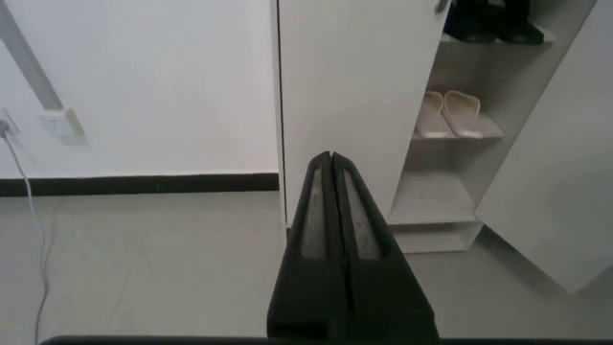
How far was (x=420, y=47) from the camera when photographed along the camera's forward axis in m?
0.447

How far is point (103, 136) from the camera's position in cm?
80.9

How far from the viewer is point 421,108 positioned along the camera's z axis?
676 millimetres

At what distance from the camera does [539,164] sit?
0.568m

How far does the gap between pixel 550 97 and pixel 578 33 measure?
0.324 ft

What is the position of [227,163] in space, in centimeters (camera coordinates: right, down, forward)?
(-22.0, -3.7, 89.3)

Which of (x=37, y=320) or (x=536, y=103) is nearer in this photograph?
(x=536, y=103)

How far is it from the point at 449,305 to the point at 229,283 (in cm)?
52.7

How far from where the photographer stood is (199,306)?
716 mm

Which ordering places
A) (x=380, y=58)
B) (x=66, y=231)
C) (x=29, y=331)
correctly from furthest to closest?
1. (x=66, y=231)
2. (x=29, y=331)
3. (x=380, y=58)

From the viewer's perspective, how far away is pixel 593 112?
1.554 feet

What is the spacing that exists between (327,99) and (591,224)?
0.490m

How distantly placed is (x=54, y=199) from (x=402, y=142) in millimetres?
1000

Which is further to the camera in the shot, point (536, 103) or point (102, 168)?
point (102, 168)

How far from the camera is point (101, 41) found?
655 millimetres

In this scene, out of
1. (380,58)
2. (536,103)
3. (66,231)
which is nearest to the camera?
(380,58)

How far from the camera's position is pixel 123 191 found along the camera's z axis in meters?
0.928

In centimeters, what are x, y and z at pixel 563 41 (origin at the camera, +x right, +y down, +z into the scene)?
(42.1, -21.9, 50.3)

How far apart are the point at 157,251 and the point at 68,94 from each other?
43.2 centimetres

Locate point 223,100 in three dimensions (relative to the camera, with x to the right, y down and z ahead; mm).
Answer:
(-197, -185, 762)

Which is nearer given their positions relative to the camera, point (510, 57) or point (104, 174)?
point (510, 57)

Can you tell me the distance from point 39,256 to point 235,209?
505 mm

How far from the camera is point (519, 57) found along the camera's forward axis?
1.967 ft
